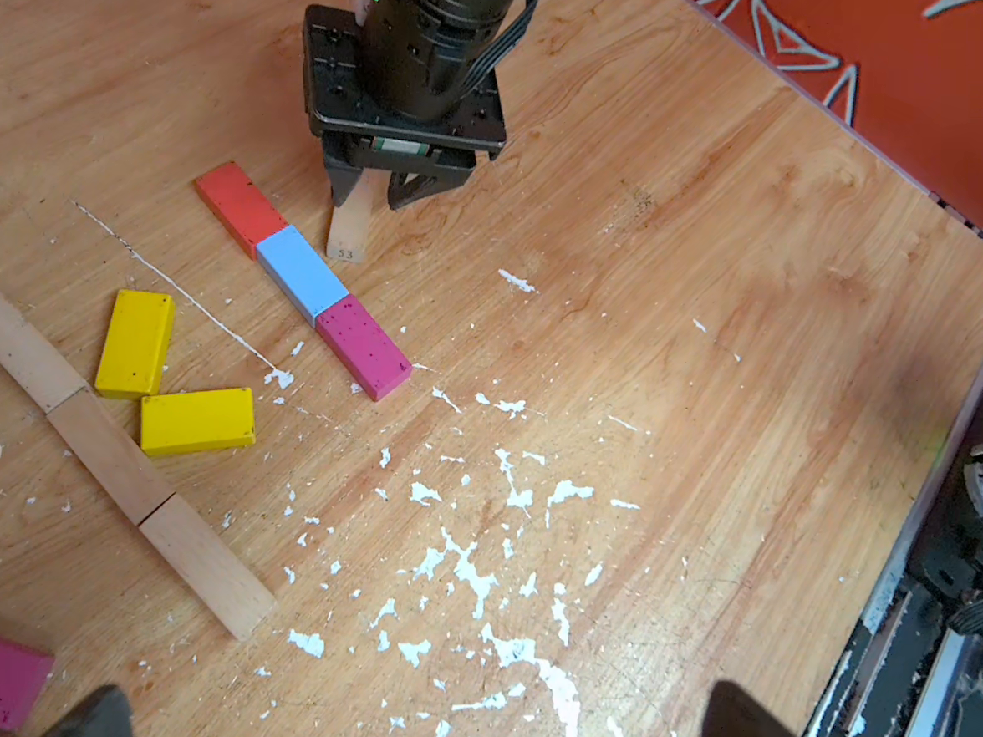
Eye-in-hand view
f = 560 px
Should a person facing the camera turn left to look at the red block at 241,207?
No
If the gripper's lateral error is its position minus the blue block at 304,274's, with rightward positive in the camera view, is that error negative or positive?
Positive
